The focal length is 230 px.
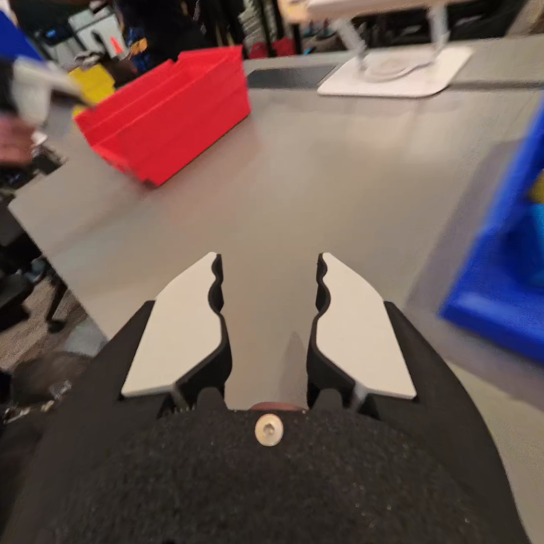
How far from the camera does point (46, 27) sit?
2.386 m

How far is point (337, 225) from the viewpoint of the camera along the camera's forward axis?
26.9 cm

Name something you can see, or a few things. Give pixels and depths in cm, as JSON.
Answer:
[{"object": "grey table", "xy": [294, 176], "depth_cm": 34.0}]

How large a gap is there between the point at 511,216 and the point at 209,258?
283mm

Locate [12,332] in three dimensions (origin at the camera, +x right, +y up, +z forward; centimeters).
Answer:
(-151.1, -35.1, 133.1)

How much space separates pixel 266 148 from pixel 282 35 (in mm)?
3036

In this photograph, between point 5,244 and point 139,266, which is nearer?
point 139,266

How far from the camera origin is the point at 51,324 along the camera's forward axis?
3.944 ft

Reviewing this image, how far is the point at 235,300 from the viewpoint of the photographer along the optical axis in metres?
0.247

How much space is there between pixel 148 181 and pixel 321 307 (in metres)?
0.474

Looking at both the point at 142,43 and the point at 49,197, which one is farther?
the point at 142,43

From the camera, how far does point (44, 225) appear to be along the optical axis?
1.496 ft

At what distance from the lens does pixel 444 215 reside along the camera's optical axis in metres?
0.239

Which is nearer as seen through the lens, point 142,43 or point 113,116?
point 113,116

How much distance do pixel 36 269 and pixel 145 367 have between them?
2116mm

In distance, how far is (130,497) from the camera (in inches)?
1.58

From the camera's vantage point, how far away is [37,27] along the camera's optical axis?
2349mm

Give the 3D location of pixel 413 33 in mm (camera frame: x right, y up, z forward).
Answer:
(690, 1161, 1113)
